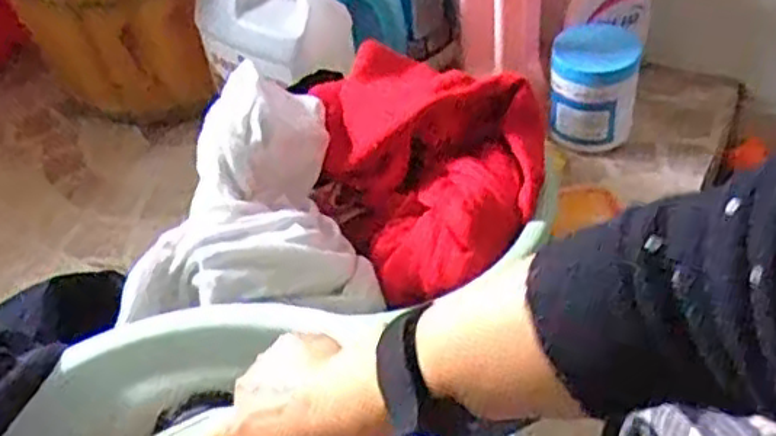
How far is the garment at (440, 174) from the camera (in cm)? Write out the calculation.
Endpoints: (393, 50), (393, 307)
Physical span ≈ 22.3 cm
Apparent span = 307 - 50 = 257 px
Focal length ≈ 820 px
Distance = focal length · physical span / apparent span = 820 · 22.3 / 257 = 71.2 cm
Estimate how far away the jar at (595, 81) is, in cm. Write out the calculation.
Endpoints: (594, 24), (594, 153)
Physical span ≈ 13.5 cm
Apparent span = 153 - 24 = 129 px
Distance = focal length · physical span / apparent span = 820 · 13.5 / 129 = 85.8 cm
